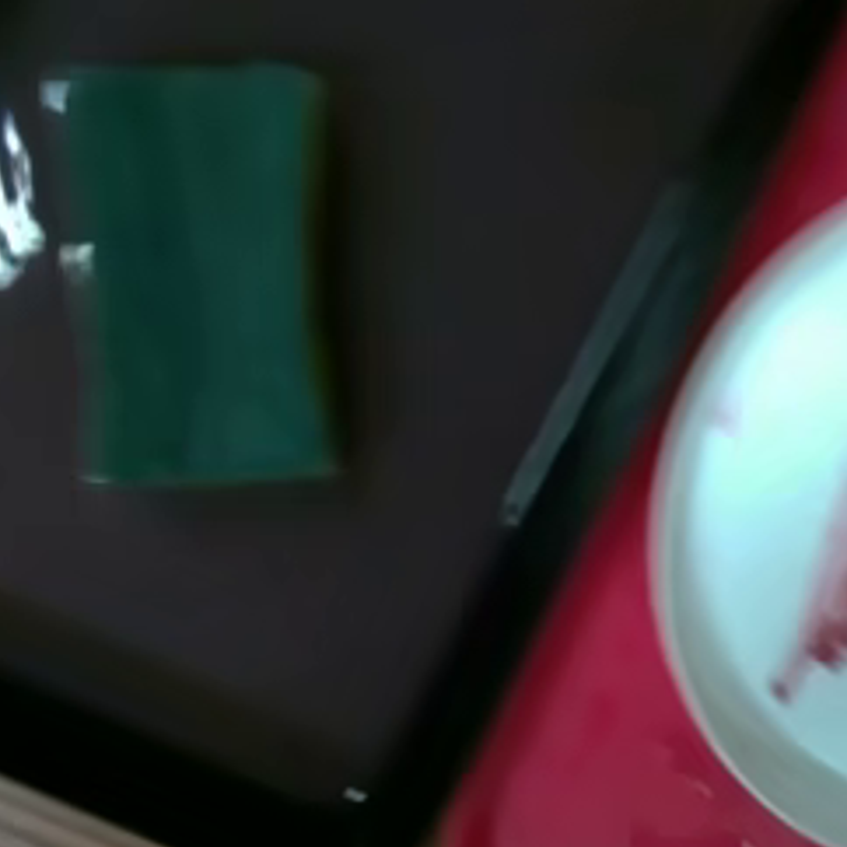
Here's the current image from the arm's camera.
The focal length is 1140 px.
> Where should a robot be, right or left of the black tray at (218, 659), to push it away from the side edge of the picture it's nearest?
Left
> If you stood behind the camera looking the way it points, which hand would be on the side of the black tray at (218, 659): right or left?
Left
